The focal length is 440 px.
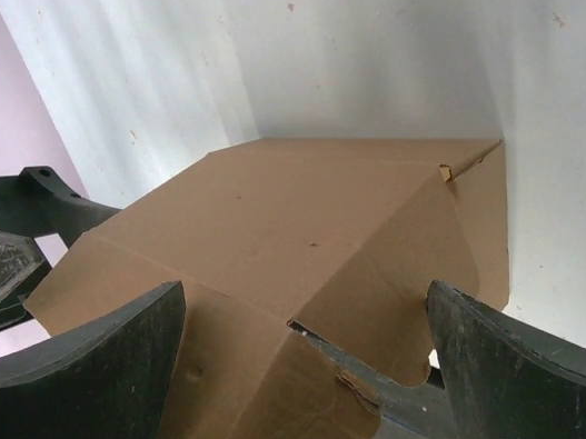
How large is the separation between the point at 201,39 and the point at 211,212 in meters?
0.192

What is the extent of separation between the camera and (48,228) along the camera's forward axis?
315 millimetres

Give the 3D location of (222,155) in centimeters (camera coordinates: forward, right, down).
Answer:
(29.5, -4.7, -4.4)

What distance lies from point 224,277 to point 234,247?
0.020 m

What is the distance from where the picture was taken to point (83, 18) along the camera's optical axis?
0.475 meters

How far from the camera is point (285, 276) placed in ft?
0.488

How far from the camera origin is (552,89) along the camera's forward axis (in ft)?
0.596

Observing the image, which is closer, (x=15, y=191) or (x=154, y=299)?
(x=154, y=299)

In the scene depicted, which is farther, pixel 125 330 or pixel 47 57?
pixel 47 57

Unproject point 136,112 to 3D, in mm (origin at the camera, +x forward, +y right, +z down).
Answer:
(477, -169, -116)

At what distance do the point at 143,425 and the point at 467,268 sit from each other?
14.6 cm

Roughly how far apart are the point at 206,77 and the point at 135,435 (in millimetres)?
308

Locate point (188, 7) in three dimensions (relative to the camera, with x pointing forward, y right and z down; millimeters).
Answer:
(339, -80, -163)

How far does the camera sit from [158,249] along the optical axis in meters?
0.198

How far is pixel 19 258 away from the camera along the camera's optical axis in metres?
0.217

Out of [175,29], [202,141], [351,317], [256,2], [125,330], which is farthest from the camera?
[202,141]

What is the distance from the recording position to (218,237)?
0.625 ft

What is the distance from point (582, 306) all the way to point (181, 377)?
192 mm

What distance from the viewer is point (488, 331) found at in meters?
0.095

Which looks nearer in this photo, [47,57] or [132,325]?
[132,325]

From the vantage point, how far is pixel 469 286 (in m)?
0.194

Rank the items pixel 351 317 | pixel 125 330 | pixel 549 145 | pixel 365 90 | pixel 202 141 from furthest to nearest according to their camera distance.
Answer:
pixel 202 141 > pixel 365 90 > pixel 549 145 > pixel 351 317 > pixel 125 330

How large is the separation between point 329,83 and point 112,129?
0.368 m
